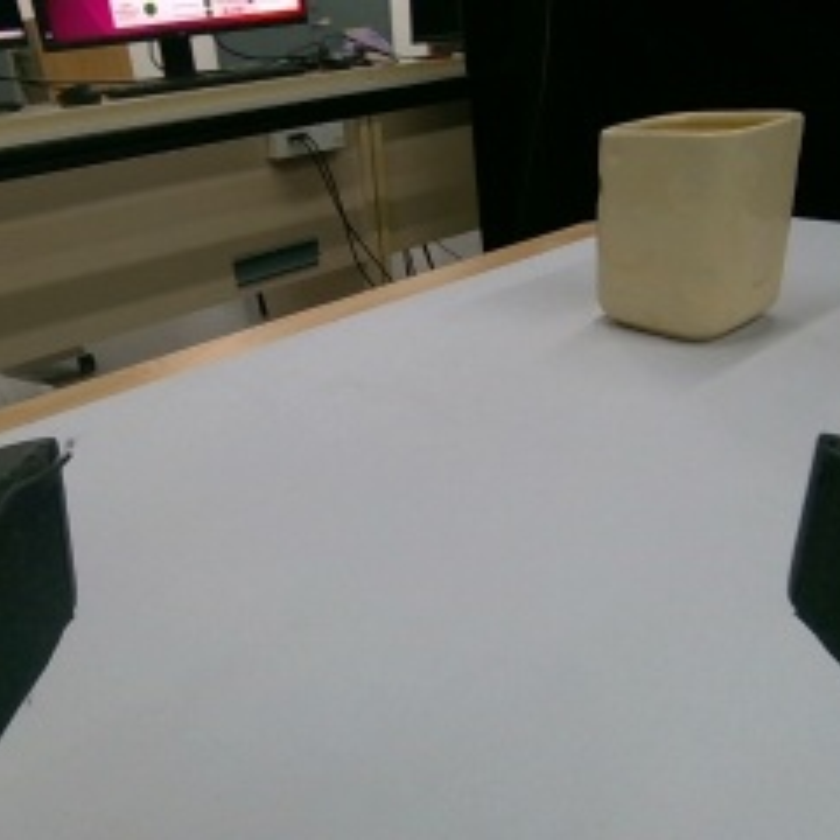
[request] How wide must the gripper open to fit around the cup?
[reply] 9.7 cm.
